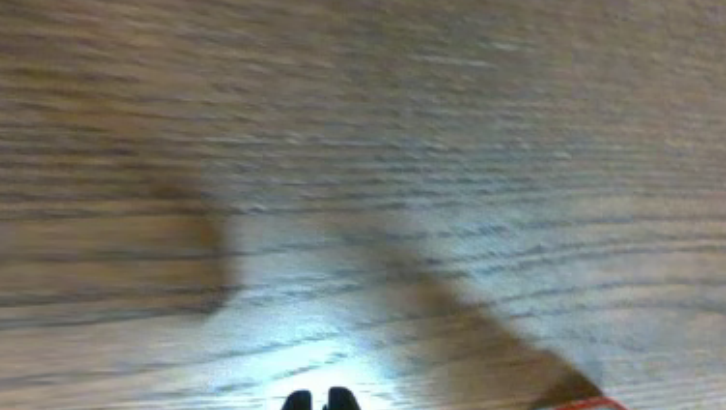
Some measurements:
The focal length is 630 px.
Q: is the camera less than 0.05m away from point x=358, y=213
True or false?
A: False
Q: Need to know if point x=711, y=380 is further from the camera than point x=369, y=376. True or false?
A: True
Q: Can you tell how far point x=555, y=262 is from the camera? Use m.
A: Around 0.140m
